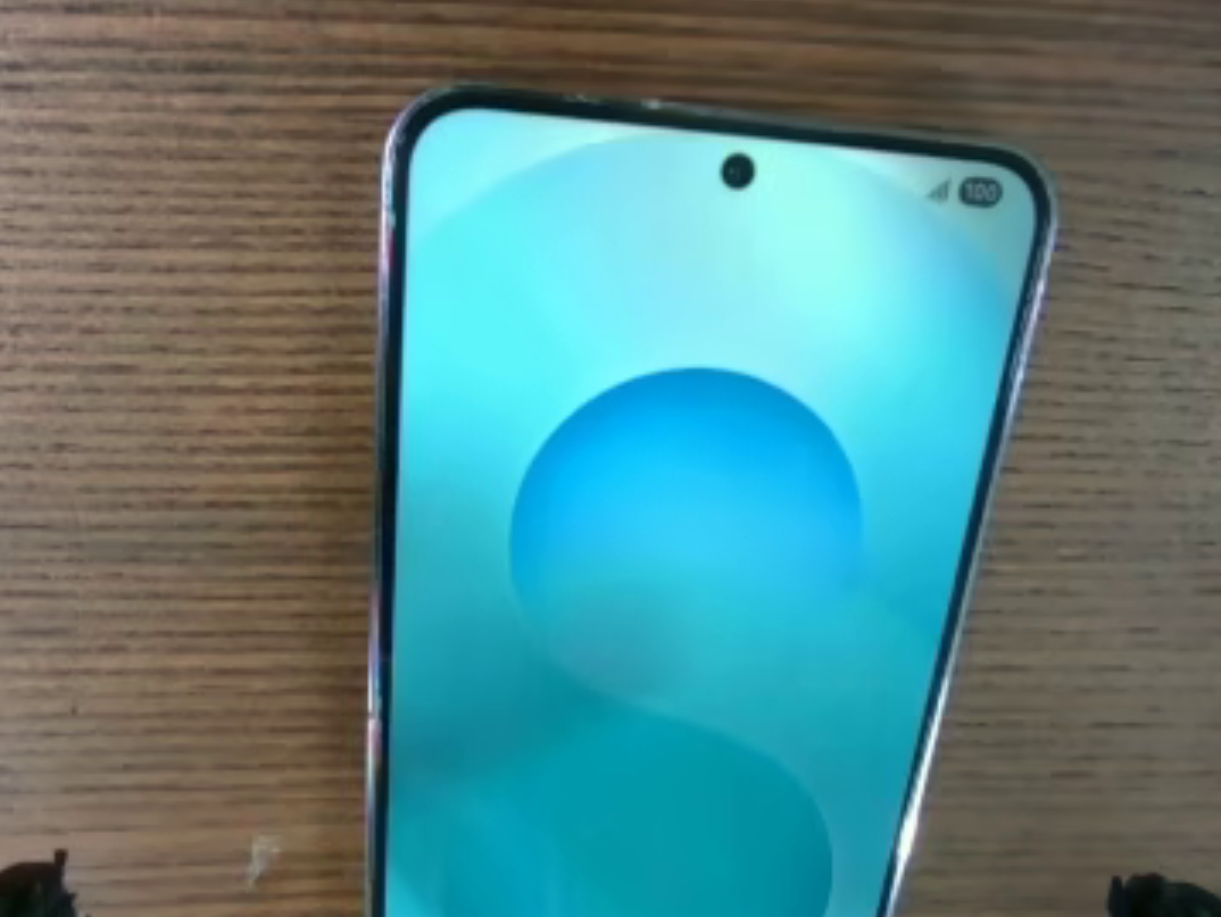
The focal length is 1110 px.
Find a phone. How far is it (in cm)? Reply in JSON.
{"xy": [707, 298], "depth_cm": 11.8}
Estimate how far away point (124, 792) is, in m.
0.140
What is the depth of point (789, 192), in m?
0.115
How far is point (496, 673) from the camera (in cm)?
13.1
